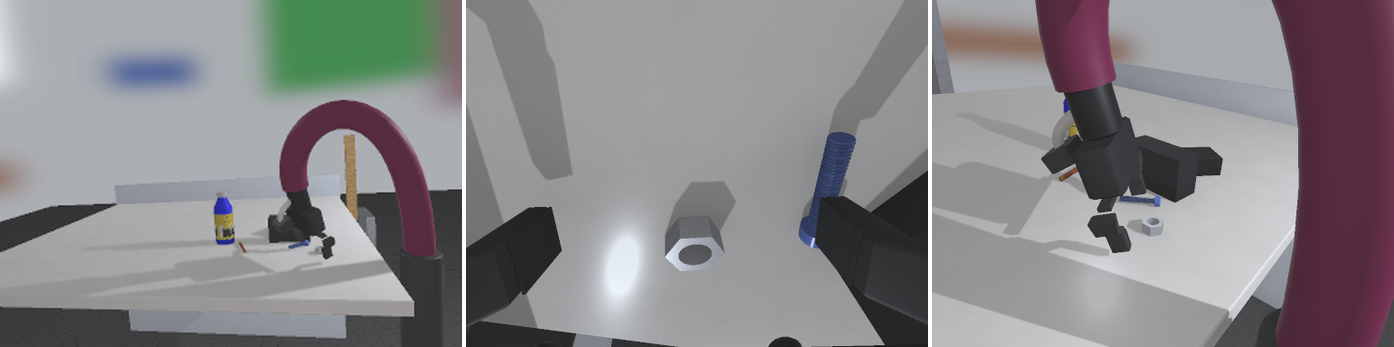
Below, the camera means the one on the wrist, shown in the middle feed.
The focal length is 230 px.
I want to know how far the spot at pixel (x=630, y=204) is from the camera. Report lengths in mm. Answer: 112 millimeters
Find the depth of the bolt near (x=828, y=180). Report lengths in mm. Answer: 100 millimeters
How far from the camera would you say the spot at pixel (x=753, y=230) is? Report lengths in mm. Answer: 132 millimeters
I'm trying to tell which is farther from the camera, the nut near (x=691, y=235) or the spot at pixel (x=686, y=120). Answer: the nut near (x=691, y=235)
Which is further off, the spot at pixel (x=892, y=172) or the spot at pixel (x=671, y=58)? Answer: the spot at pixel (x=892, y=172)
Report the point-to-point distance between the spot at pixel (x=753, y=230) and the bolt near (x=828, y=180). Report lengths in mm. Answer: 49 millimeters
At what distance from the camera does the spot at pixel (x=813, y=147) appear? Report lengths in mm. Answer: 103 millimeters
